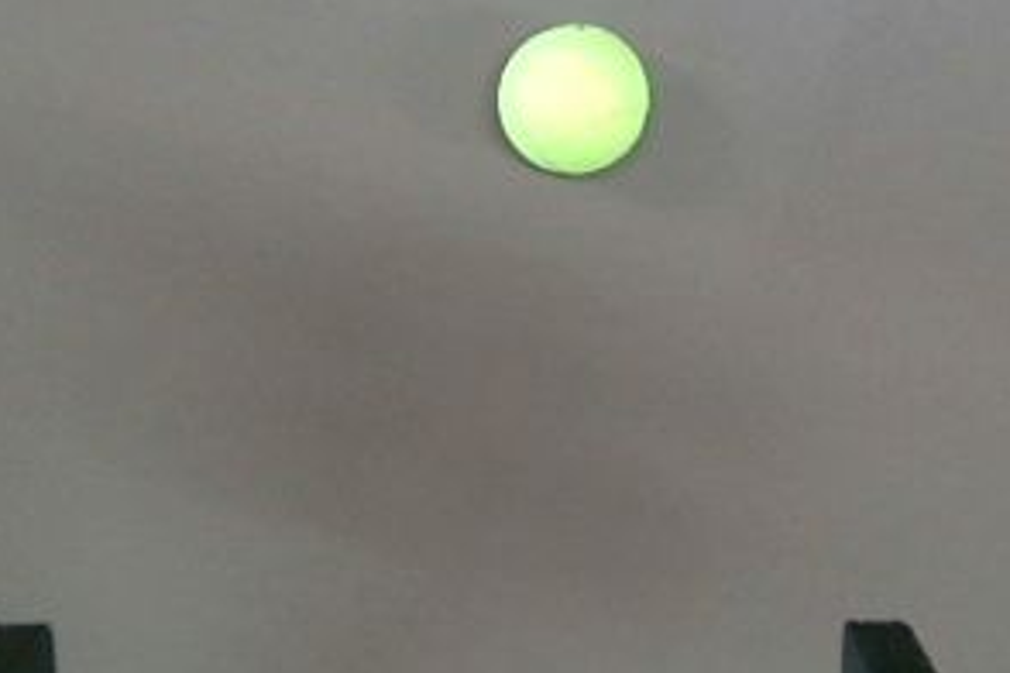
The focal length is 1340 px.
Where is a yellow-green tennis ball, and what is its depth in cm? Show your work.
Pixel: (571, 87)
Endpoints: (499, 99), (647, 99)
Size in pixels = 647 − 499 = 148 px
Physical size ≈ 6.4 cm
Distance = focal length × physical size / size in pixels = 1340 × 6.4 / 148 = 57.9 cm
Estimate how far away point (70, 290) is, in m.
0.638
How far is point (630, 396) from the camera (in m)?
0.642
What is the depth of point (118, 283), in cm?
63.7
